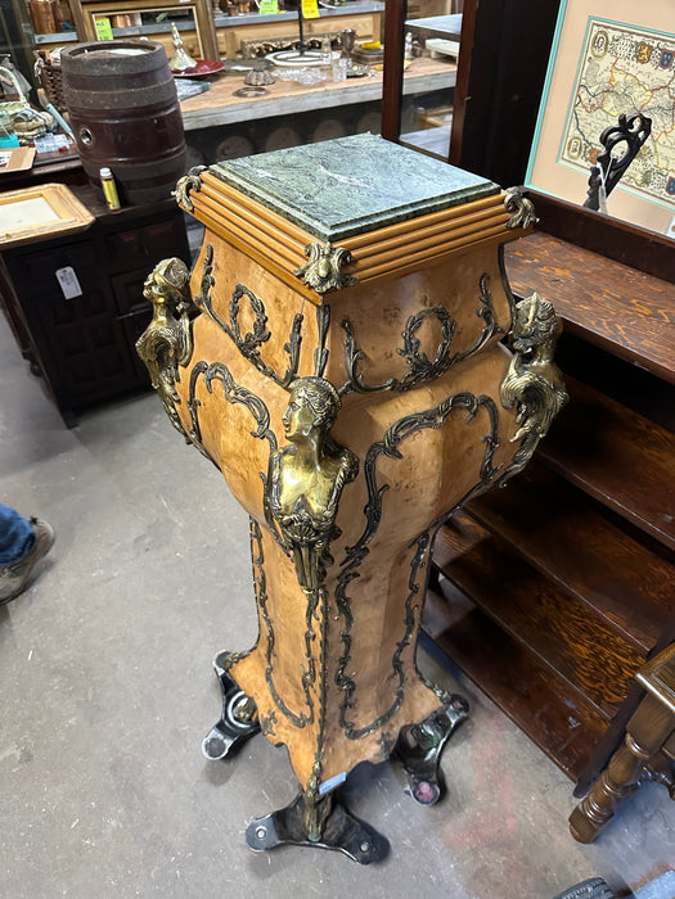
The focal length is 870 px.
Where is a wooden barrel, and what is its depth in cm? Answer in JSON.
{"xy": [126, 116], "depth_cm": 214.3}
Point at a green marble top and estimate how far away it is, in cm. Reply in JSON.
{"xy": [351, 185], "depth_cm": 105.8}
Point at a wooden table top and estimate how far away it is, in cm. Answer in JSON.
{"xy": [304, 95], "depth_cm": 310.8}
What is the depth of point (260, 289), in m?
1.058
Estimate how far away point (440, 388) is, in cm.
109.9
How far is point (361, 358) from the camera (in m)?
1.027
